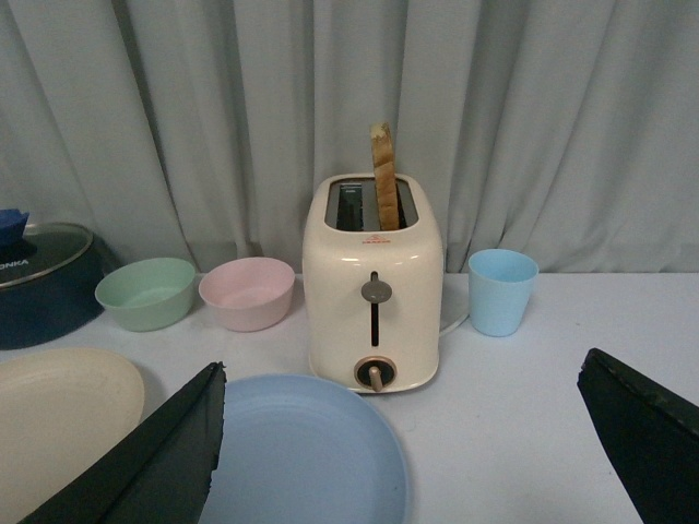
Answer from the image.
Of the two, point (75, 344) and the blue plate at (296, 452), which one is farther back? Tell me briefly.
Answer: My answer is point (75, 344).
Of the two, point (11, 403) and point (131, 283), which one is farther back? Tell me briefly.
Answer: My answer is point (131, 283).
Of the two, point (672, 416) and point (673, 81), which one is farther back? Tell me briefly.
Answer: My answer is point (673, 81).
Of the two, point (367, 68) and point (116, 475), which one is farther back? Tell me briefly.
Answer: My answer is point (367, 68).
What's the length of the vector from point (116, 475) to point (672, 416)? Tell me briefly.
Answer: The distance is about 92 millimeters.
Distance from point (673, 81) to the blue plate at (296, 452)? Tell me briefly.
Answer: Close to 549 millimeters.
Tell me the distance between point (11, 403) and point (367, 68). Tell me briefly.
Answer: Around 502 millimeters.
